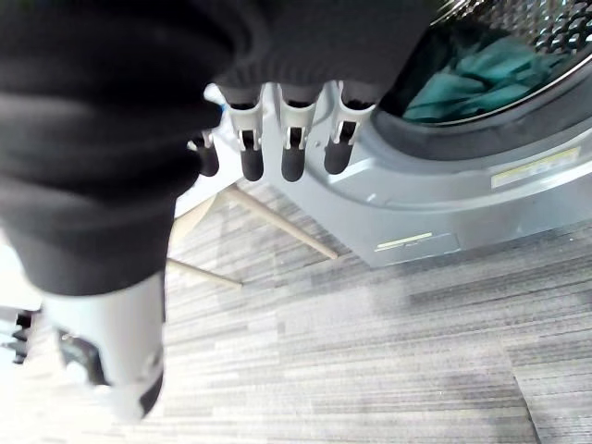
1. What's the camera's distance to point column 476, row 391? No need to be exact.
46 cm
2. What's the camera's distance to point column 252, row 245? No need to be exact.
85 cm
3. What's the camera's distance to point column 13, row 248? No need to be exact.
5 cm
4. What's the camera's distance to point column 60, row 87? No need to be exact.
4 cm
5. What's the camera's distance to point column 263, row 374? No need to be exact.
71 cm
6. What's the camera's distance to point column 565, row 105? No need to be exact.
27 cm
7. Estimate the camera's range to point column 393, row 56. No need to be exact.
6 cm
